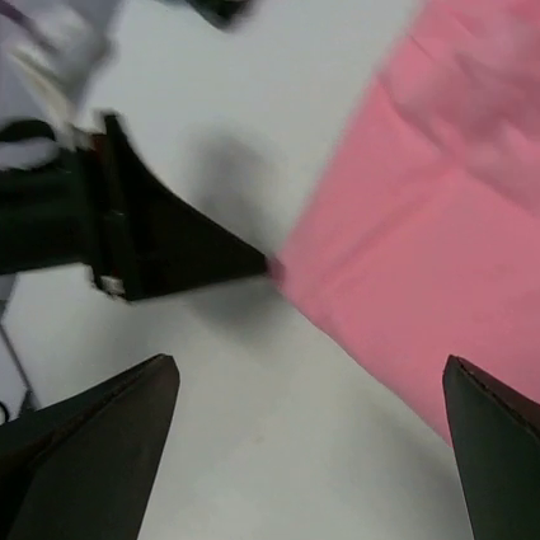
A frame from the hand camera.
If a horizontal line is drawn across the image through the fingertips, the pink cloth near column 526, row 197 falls above it.
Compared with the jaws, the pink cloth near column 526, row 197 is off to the right.
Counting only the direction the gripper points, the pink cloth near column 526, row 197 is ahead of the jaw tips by 127 mm.
